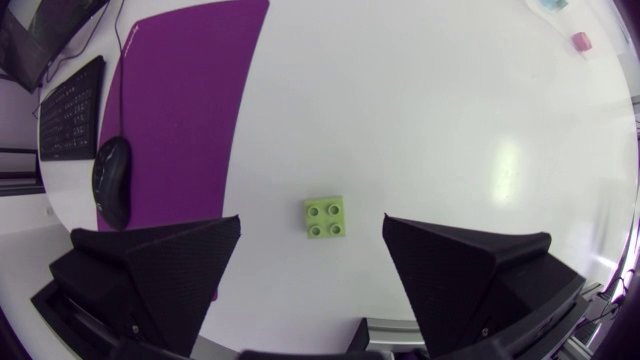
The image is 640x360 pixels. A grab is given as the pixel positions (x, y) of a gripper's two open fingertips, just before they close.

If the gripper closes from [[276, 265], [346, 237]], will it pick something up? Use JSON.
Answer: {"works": false, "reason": "slips"}

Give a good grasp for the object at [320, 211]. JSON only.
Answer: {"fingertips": [[295, 216], [356, 213]]}

